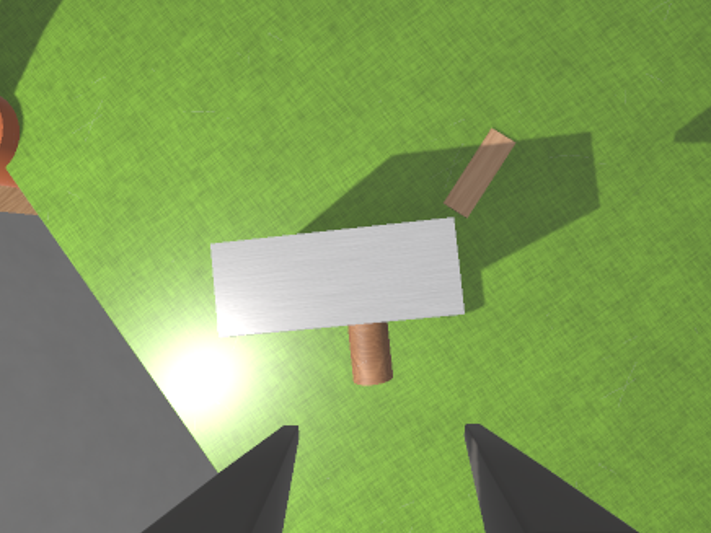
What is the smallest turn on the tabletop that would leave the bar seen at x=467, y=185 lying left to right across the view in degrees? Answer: 57
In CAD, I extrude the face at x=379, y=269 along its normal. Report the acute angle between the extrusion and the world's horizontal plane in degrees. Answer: 90
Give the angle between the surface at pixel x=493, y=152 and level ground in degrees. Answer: 0
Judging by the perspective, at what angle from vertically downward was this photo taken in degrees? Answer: 7
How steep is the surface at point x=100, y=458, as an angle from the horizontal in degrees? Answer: 90
